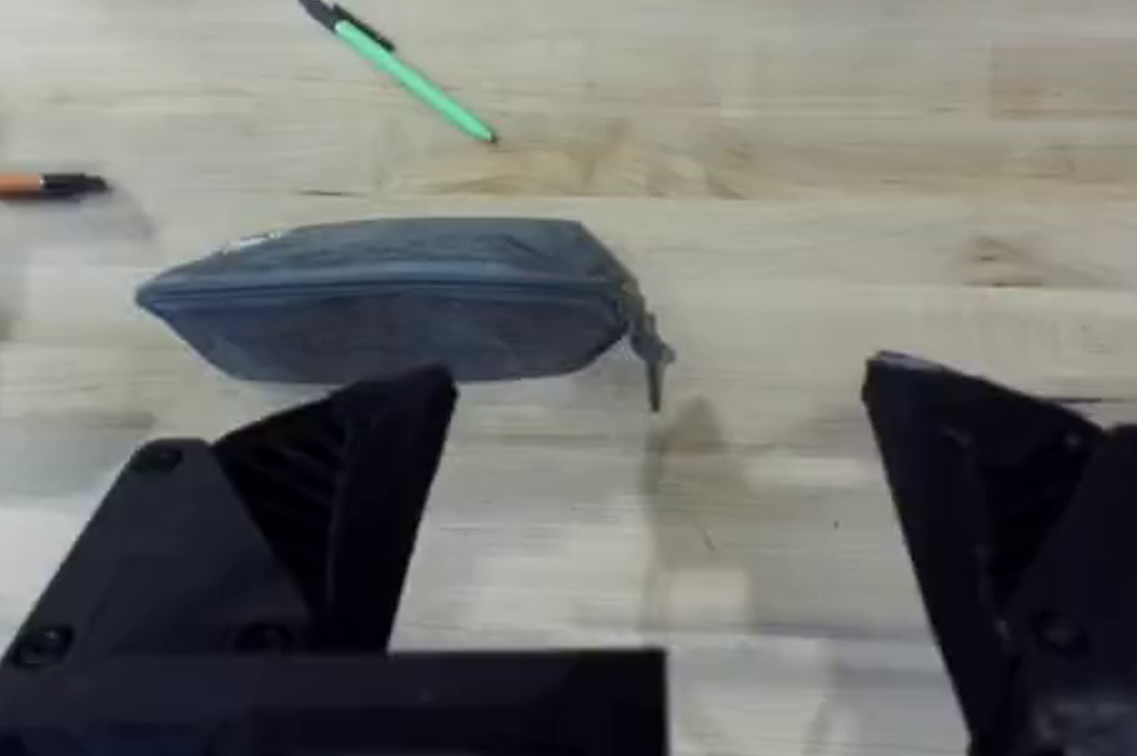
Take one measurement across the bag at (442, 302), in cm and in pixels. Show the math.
Physical size ≈ 23.6 cm
Endpoints: (152, 281), (651, 318)
Size in the image = √((651 - 152)² + (318 - 281)²) = 500 px
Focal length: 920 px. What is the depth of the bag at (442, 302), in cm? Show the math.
Distance from the camera = focal length × physical size / size in the image = 920 × 23.6 / 500 = 43.4 cm
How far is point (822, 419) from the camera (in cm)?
47.1
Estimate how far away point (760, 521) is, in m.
0.466
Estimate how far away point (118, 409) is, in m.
0.506
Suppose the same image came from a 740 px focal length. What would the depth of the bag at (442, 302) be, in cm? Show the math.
Distance from the camera = focal length × physical size / size in the image = 740 × 23.6 / 500 = 34.9 cm
